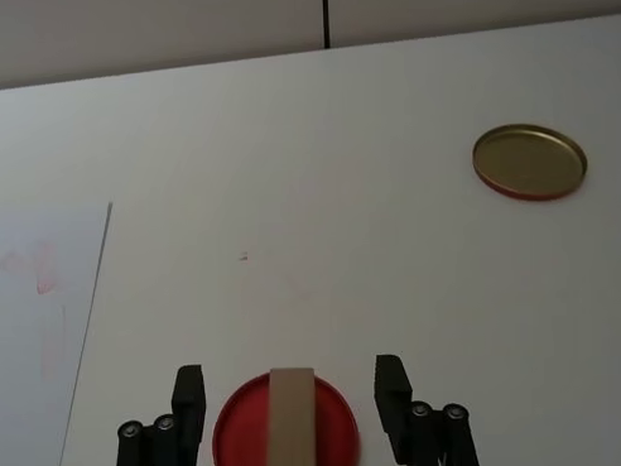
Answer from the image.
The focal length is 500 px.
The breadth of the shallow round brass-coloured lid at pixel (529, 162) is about 7 centimetres.
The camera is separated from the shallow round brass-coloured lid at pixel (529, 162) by 30 centimetres.
